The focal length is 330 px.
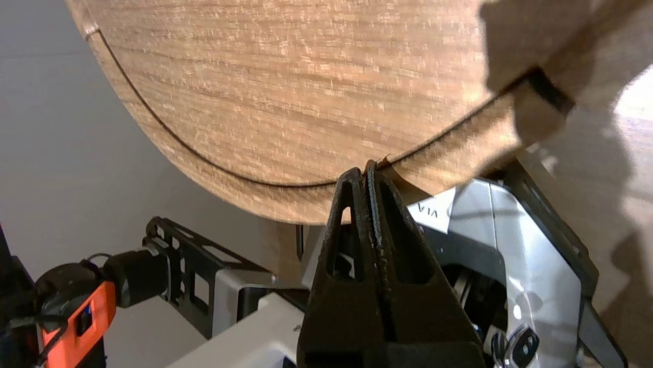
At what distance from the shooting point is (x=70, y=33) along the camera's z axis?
65.9 cm

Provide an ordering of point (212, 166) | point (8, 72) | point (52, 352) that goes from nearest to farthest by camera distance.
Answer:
point (212, 166) → point (52, 352) → point (8, 72)

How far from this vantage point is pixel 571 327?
1.502 feet

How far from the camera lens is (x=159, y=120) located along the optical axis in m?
0.226

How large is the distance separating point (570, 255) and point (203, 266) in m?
0.525

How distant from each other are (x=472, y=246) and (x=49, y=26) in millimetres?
887

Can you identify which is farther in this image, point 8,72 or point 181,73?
point 8,72

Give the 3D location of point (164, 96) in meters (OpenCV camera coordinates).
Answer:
(-0.112, -0.060, 0.219)

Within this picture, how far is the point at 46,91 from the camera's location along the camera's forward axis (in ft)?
2.077

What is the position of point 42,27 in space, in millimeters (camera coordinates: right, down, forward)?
(-566, -307, 629)

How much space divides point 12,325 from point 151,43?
381mm

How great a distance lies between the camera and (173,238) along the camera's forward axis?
0.539 m

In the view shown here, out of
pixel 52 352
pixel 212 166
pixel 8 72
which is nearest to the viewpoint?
pixel 212 166

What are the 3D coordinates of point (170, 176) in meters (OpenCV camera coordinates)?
(-0.407, -0.021, 0.825)

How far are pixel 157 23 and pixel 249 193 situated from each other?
130mm

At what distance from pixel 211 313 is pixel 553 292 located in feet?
1.597

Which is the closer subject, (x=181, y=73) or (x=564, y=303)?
(x=181, y=73)

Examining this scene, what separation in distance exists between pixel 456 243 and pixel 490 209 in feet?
0.262

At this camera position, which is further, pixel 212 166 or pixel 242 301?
pixel 242 301

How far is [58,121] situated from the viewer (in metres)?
0.650

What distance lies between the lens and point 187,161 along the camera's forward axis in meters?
0.213

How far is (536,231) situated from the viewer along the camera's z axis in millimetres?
443

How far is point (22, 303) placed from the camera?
0.372 m
